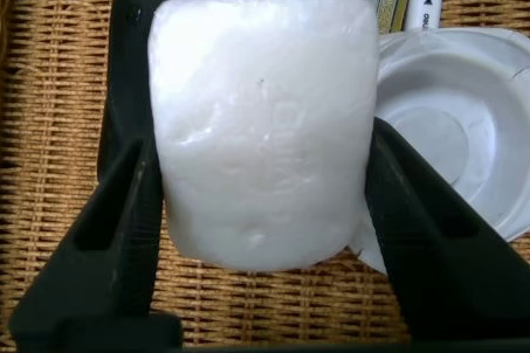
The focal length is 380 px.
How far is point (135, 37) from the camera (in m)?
0.177
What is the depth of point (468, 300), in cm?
6.6
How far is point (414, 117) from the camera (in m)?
0.152
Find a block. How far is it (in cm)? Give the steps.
Location: (263, 132)
Endpoints: (155, 134), (372, 128)
Span in pixels = sqrt((372 - 155)**2 + (134 - 128)**2) = 217 px
True span ~ 6.0 cm
Depth = focal length * true span / span in pixels = 380 * 6.0 / 217 = 10.5 cm
